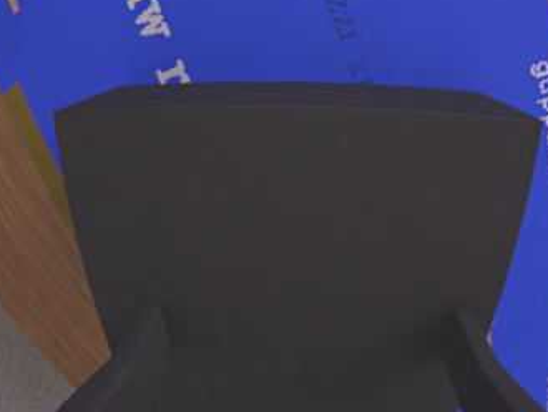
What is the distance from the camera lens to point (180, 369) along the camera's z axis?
0.146m

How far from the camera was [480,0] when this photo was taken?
0.127m

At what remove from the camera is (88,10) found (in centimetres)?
14.1

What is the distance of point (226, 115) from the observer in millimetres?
104

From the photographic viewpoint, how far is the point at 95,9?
140mm

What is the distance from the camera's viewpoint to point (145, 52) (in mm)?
147

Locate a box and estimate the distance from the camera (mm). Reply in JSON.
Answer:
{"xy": [298, 248], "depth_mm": 119}

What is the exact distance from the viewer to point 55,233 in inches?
7.36

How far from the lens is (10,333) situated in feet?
1.666
